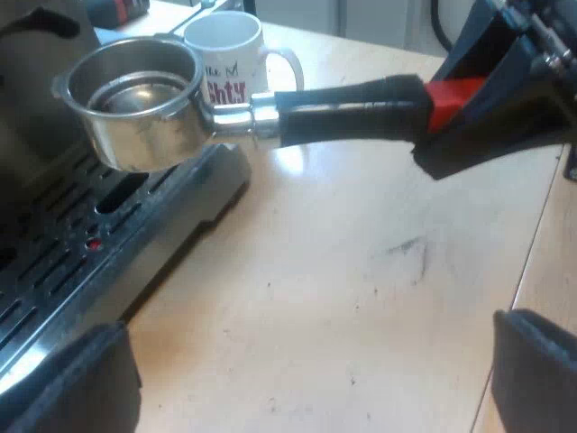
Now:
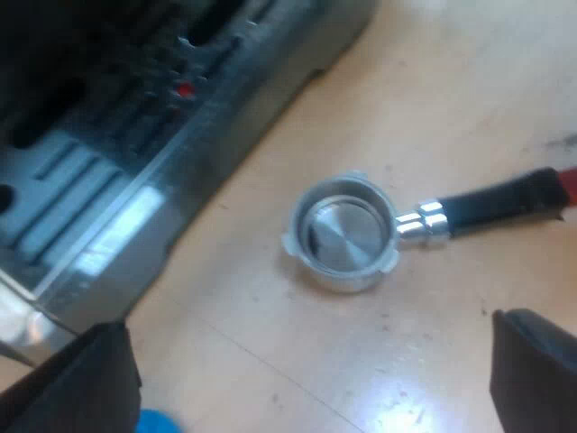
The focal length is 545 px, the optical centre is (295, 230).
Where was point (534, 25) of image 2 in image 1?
[370, 173]
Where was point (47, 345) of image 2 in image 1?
out of view
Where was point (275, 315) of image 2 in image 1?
[179, 416]
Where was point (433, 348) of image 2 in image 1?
[314, 420]
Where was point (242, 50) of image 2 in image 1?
[141, 211]
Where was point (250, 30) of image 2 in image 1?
[147, 197]
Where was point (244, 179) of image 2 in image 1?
[151, 311]
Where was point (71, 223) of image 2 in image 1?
out of view
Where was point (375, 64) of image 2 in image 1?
[254, 214]
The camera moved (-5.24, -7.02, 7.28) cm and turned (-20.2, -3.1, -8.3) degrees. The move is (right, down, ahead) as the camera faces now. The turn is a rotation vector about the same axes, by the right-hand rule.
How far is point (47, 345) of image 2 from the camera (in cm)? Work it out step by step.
Same point in image 1: out of view, so can't triangulate
Depth by eye ~ 26.8 cm
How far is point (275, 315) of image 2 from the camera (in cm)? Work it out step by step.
Same point in image 1: (179, 416)
Lens distortion: small
Without the rotation = (179, 416) rotated by (20.2, 3.1, 8.3) degrees = (204, 202)
Disparity in y = 202 - 315 = -113 px
Pixels from centre = 202 - 230 = -28 px
Depth = (focal length * move down - pixels from centre * move ahead) / disparity = (545 * (-7.02) - (-28) * 7.28) / (-113) = (-3825.9 - (-203.84)) / (-113) = -3622.06 / (-113) = 32.1 cm
